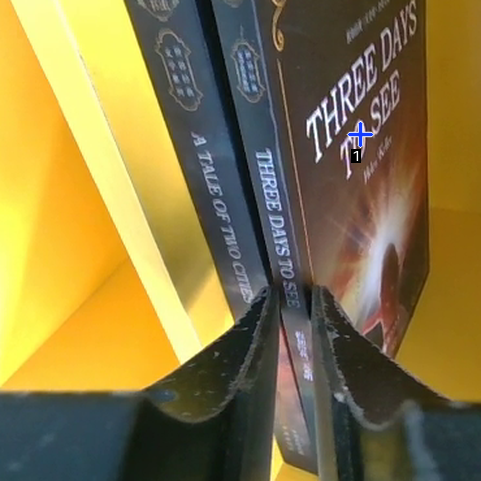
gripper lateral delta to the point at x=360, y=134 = 0.02 m right
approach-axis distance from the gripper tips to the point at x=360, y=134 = 0.05 m
